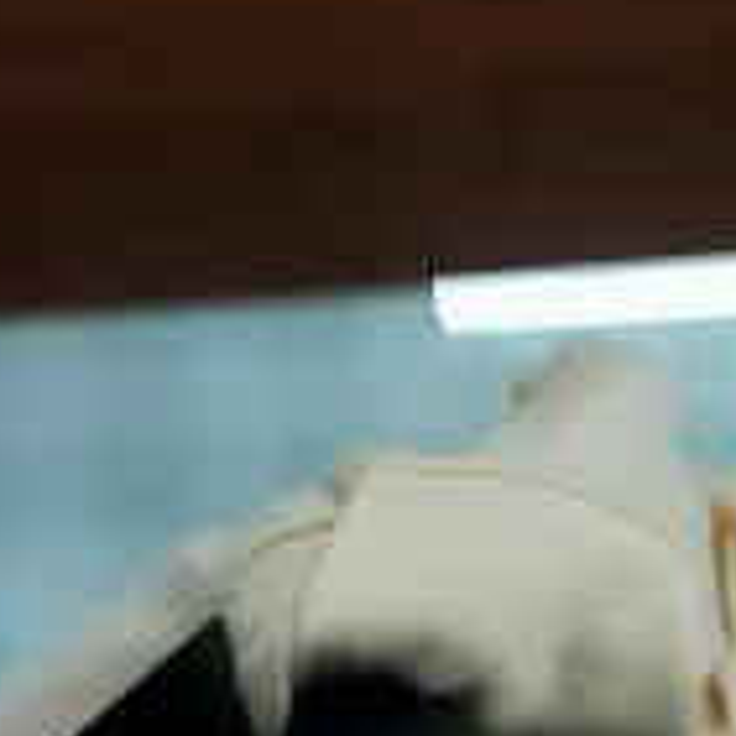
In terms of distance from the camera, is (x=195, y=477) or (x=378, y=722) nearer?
(x=378, y=722)

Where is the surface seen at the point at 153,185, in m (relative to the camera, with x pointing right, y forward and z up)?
(-0.087, 0.484, 0.075)

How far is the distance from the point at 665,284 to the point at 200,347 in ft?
0.61

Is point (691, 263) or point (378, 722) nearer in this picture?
point (378, 722)

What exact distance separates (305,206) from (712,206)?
161 mm

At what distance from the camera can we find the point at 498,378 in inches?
18.69

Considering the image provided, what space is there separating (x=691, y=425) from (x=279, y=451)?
15.6cm

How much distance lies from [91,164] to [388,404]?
0.16 metres

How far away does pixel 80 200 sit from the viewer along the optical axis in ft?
1.58

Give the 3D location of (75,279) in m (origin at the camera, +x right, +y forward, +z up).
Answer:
(-0.120, 0.484, 0.037)

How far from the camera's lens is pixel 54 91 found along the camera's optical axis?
0.49m

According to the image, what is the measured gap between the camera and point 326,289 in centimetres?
48.4

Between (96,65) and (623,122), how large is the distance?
21.5 centimetres

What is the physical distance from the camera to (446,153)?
48.8cm

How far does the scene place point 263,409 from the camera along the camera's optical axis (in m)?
0.47

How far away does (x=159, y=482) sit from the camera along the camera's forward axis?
1.512 ft

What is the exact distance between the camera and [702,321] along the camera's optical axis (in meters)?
0.48

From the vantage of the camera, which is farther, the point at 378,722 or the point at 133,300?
the point at 133,300

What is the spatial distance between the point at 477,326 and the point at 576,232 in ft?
0.18

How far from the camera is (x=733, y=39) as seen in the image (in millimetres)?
494

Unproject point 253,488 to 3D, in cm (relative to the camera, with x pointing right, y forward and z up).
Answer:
(-4.4, 45.9, -4.6)
